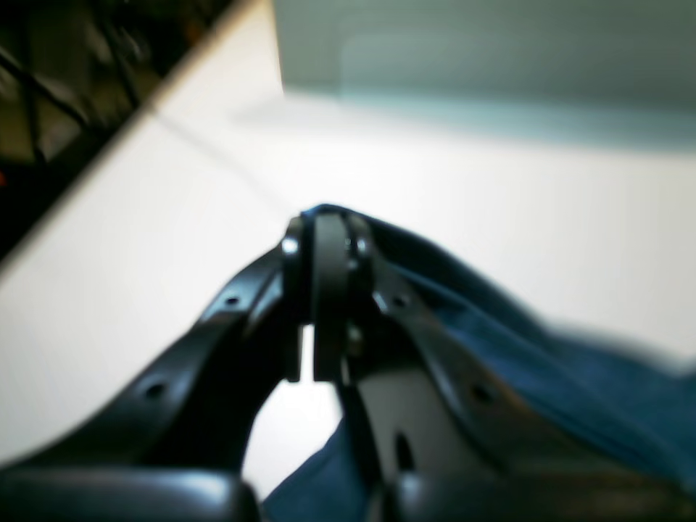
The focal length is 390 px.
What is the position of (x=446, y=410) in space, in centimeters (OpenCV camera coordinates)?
(1.5, 2.3, 6.2)

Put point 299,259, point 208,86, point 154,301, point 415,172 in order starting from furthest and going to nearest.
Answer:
1. point 208,86
2. point 415,172
3. point 154,301
4. point 299,259

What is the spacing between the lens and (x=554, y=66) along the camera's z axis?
585 millimetres

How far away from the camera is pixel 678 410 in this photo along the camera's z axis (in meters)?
0.30

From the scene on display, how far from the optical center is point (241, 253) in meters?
0.43

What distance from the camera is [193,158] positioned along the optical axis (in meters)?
0.58

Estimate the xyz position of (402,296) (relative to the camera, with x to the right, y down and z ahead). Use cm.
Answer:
(1.2, 0.8, 9.0)

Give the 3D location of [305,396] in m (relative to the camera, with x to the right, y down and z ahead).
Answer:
(-0.035, 0.110, 0.316)

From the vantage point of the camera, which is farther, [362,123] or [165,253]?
[362,123]

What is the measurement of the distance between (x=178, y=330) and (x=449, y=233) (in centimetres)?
30.3

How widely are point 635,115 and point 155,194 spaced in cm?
70.1

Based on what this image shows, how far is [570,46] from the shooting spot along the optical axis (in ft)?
1.85

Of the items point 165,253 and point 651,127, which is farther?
point 651,127

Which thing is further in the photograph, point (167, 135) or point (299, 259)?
point (167, 135)

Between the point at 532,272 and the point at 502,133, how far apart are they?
0.927 feet

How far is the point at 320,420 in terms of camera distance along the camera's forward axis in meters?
0.30

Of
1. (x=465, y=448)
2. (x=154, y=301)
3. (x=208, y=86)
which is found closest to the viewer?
(x=465, y=448)

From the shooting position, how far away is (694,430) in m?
0.29

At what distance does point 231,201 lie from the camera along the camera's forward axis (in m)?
0.50

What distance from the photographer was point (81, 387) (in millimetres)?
323

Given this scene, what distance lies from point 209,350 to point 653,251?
0.49 meters

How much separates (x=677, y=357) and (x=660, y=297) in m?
0.07

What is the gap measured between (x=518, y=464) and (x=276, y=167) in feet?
1.78
